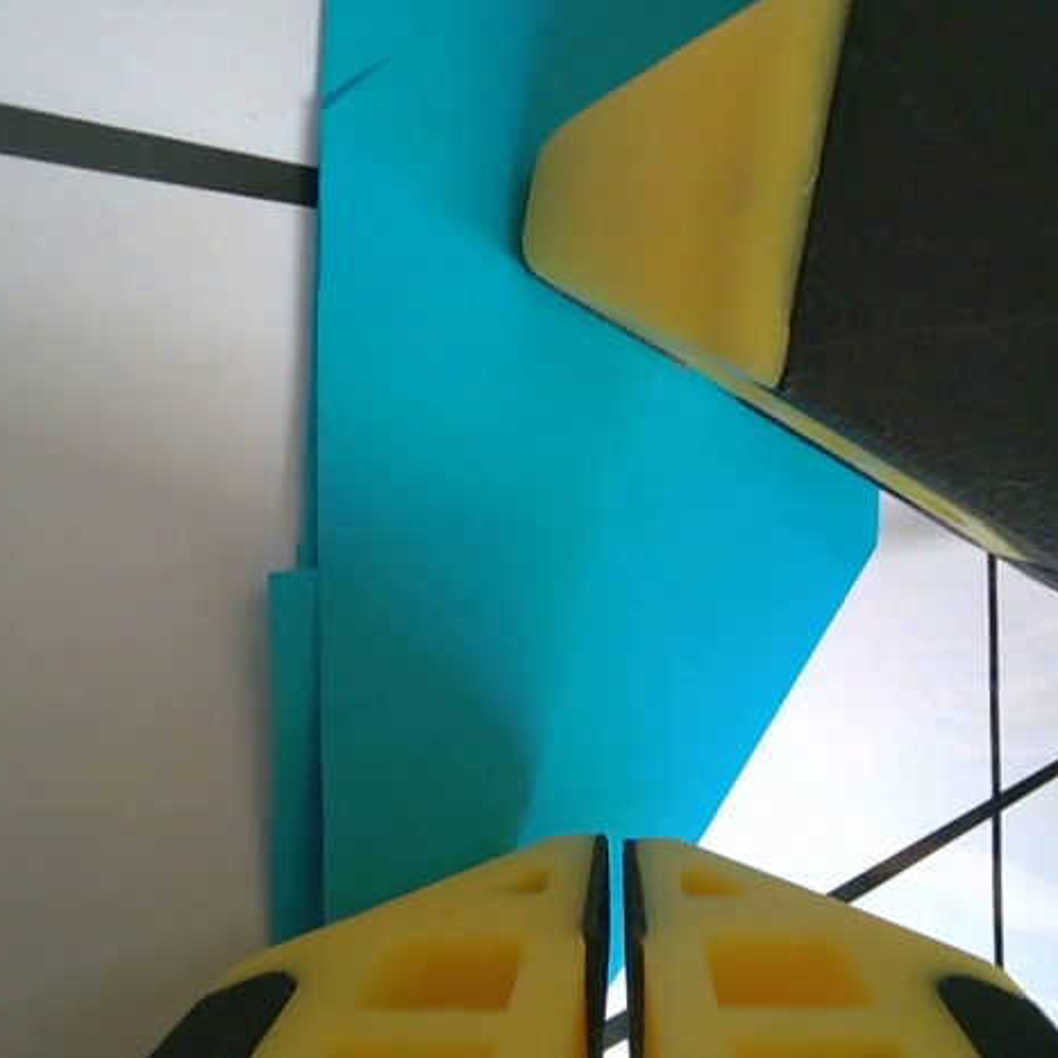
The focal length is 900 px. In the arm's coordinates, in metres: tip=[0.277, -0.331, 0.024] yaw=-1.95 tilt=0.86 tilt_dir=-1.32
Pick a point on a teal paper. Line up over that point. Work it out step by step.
Teal paper: pixel (591, 566)
Where the gripper would land: (525, 842)
Gap right in the image ≈ 0.009 m
Gap up in the image ≈ 0.032 m
Image right, in the arm's axes = (cos(yaw), sin(yaw)) = (cos(-1.95), sin(-1.95)) = (-0.370, -0.929)
Image up, in the arm's axes = (-sin(yaw), cos(yaw)) = (0.929, -0.370)
Move = gap right × image right + gap up × image up = 0.009 × (-0.370, -0.929) + 0.032 × (0.929, -0.370) = (0.026, -0.020) m
Target = tip + move = (0.277, -0.331) + (0.026, -0.020) = (0.303, -0.351) m
Distance to move = √(0.026² + (-0.020)²) = 0.033 m
Lined up before moving (within 0.02 m)? 0.033 ≥ 0.02, so no
